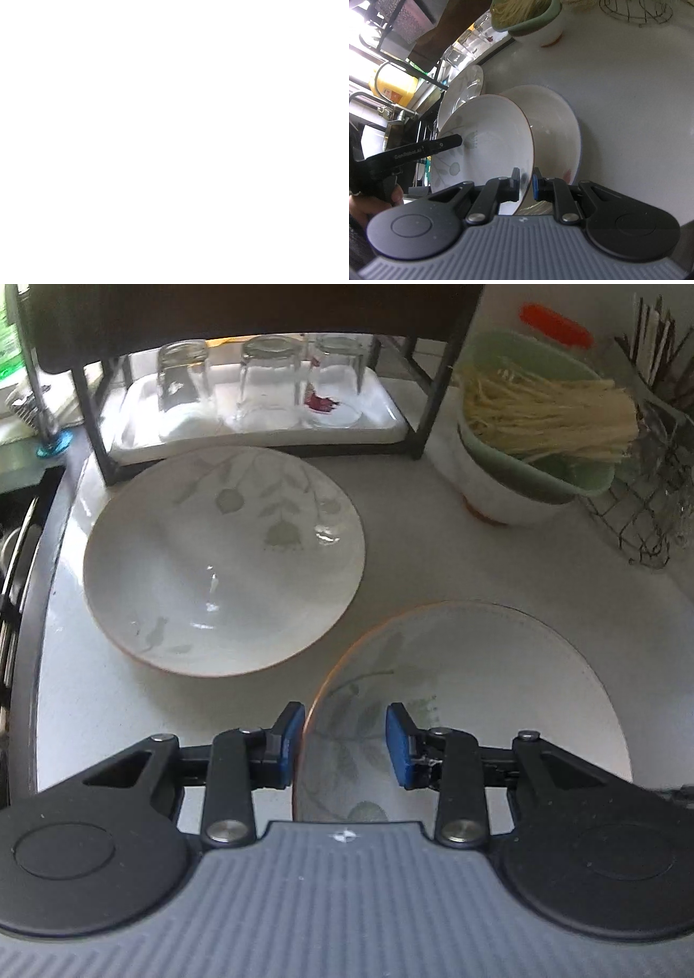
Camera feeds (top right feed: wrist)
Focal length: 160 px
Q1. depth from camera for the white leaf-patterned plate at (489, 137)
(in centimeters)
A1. Approx. 19.4 cm.

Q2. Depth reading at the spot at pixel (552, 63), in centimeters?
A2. Approx. 26.3 cm.

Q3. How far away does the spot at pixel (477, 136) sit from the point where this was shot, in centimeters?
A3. Approx. 20.4 cm.

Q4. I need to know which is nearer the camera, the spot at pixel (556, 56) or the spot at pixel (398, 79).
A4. The spot at pixel (556, 56).

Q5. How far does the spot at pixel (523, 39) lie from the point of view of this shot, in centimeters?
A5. Approx. 24.5 cm.

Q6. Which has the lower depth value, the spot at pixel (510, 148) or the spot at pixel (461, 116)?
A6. The spot at pixel (510, 148).

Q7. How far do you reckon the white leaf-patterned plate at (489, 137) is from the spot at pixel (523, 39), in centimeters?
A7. Approx. 18.3 cm.

